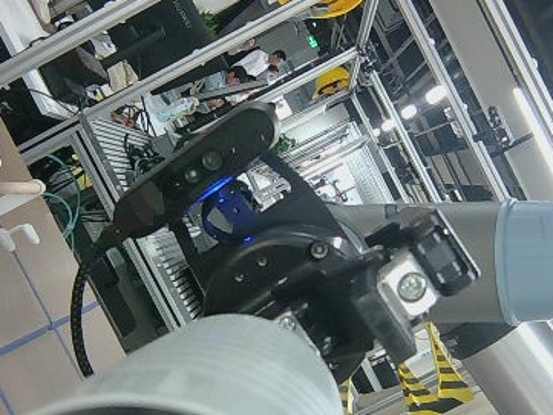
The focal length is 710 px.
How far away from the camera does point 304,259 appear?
29.3 cm

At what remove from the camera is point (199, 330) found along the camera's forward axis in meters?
0.178

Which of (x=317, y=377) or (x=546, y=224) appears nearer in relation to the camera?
(x=317, y=377)

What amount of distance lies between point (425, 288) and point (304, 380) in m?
0.076

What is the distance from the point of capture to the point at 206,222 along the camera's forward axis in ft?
1.068

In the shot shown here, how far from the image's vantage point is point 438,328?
568 mm

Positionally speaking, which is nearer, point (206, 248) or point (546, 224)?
point (206, 248)

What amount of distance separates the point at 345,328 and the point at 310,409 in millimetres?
111

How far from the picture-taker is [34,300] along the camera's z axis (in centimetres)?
112.3

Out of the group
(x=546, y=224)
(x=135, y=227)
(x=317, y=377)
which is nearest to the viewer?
(x=317, y=377)

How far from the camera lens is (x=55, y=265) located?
1.272m

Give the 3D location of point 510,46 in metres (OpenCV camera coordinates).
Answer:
(0.452, -0.310, 1.376)

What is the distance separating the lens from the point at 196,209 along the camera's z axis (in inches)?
13.61

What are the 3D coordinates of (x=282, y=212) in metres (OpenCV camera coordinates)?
(0.003, 0.002, 0.330)

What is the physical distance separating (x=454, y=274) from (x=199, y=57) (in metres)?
1.891

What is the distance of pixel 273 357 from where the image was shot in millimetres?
163

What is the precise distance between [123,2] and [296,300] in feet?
4.055

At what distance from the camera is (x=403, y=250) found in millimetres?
231

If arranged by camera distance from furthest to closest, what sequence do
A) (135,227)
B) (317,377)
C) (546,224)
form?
(546,224) > (135,227) > (317,377)

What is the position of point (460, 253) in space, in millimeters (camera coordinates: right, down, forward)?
(59, 15, 227)

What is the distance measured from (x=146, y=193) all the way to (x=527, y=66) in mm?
1215

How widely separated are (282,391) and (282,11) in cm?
188.4

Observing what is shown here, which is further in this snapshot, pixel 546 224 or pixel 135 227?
pixel 546 224
